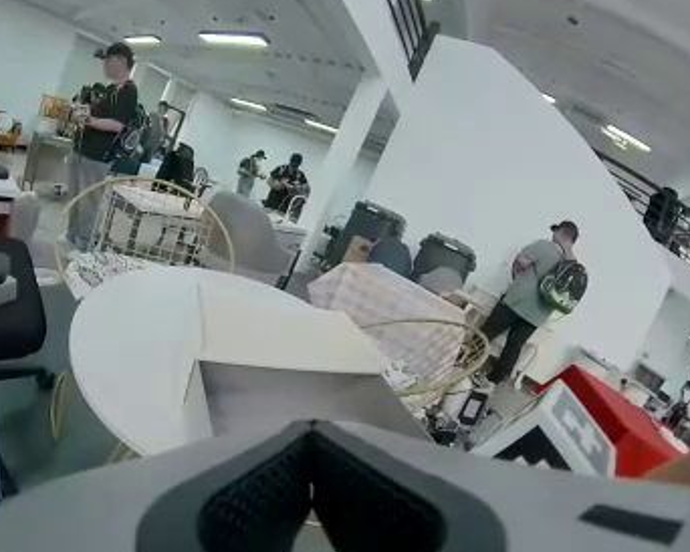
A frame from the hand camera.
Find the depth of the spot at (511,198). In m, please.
3.43

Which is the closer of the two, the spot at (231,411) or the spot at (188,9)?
spot at (231,411)

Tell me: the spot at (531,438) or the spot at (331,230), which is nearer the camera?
spot at (531,438)

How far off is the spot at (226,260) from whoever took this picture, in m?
1.19

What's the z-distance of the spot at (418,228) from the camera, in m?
3.78

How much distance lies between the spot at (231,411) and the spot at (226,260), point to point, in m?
0.99

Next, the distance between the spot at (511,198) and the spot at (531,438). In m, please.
3.94

